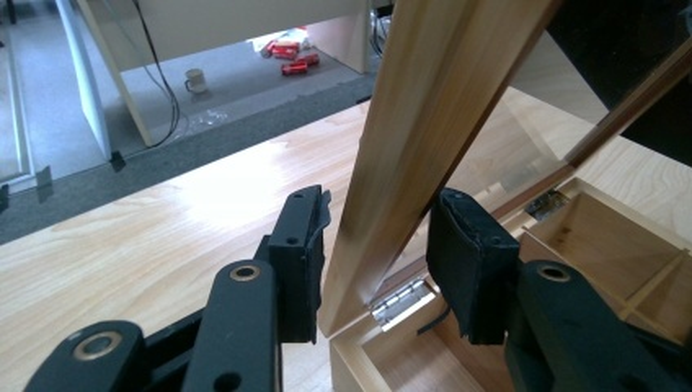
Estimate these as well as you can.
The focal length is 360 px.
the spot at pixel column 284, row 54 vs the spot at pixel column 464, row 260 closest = The spot at pixel column 464, row 260.
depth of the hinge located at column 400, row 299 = 0.20 m.
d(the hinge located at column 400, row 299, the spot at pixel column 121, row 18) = 1.43 m.
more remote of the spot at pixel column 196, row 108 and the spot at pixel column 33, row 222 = The spot at pixel column 196, row 108.
